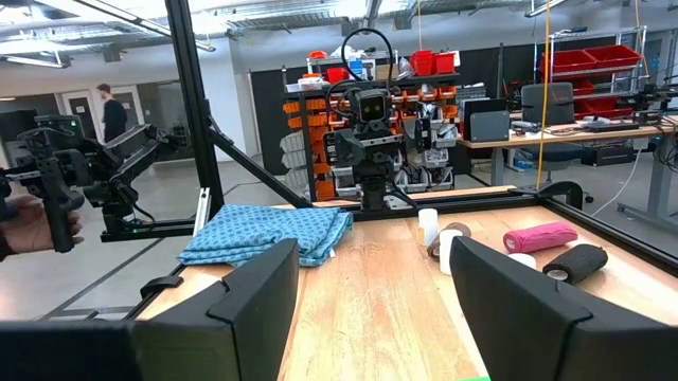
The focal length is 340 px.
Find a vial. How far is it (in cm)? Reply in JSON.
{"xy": [427, 224], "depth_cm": 57.8}
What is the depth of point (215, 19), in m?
4.625
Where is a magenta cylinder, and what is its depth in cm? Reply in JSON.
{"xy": [540, 235], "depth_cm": 52.9}
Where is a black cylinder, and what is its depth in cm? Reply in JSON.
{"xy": [572, 261], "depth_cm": 43.5}
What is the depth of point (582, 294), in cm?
6.7
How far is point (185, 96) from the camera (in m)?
0.695
